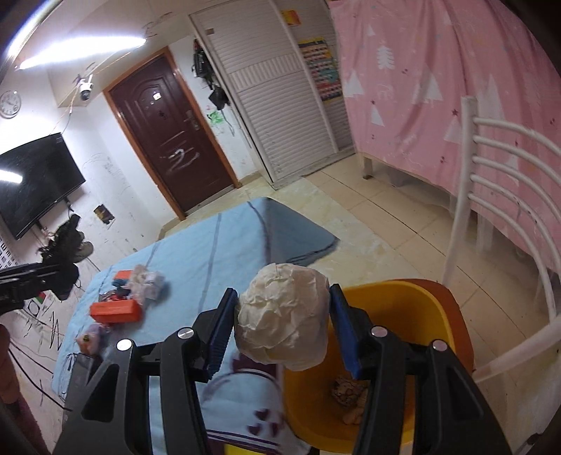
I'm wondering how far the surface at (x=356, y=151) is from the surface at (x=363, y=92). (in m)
0.52 m
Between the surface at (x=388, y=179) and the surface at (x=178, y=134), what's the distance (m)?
2.25 m
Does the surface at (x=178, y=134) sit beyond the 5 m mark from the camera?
Nope
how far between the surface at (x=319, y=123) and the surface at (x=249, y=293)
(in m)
2.16 m
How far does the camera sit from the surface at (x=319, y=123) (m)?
1.88 m
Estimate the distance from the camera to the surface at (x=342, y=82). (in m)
1.23 m
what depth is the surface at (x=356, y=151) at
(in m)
1.56 m
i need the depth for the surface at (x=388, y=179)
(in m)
1.57 m
